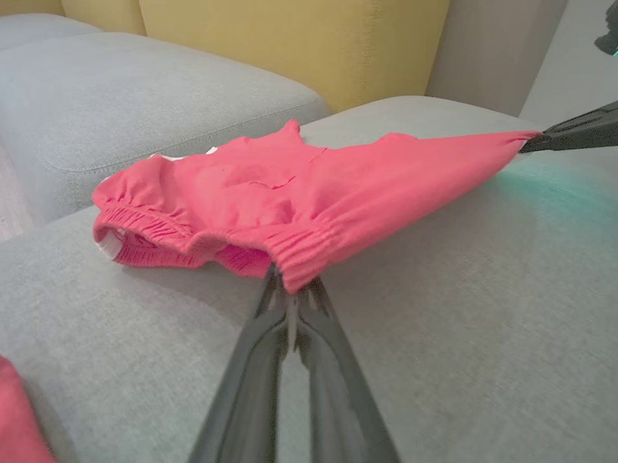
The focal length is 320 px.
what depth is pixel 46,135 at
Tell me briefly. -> The distance between the lens and pixel 46,135 is 46.2 cm.
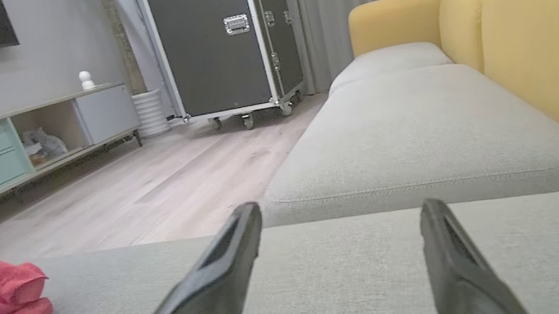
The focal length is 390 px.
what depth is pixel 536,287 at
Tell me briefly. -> The distance between the lens and pixel 536,287 is 25.4 cm.
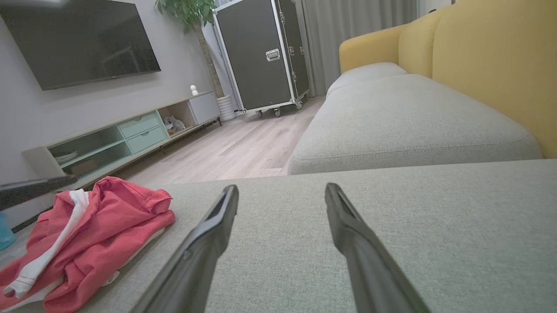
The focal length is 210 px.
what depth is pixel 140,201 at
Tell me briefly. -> The distance between the lens and pixel 140,201 is 31.3 cm.
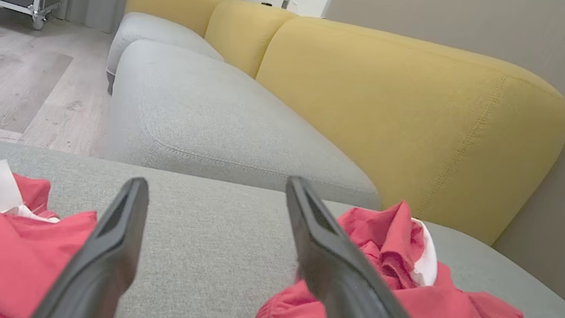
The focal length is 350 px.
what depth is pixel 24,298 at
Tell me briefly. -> The distance between the lens and pixel 24,298 is 12.6 cm.
